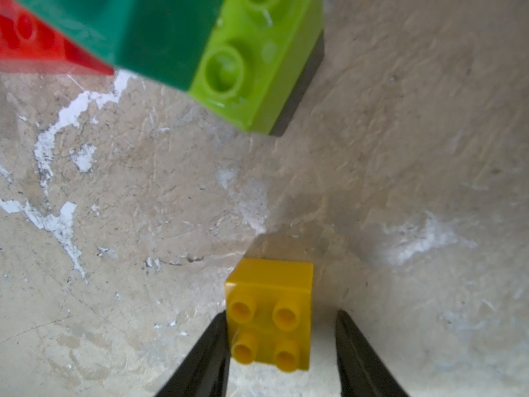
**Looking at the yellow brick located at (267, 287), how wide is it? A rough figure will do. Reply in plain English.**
The real width of the yellow brick located at (267, 287) is roughly 3 cm.

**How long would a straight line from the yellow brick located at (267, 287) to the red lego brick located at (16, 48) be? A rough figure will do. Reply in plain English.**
A straight line from the yellow brick located at (267, 287) to the red lego brick located at (16, 48) would be 12 cm long.

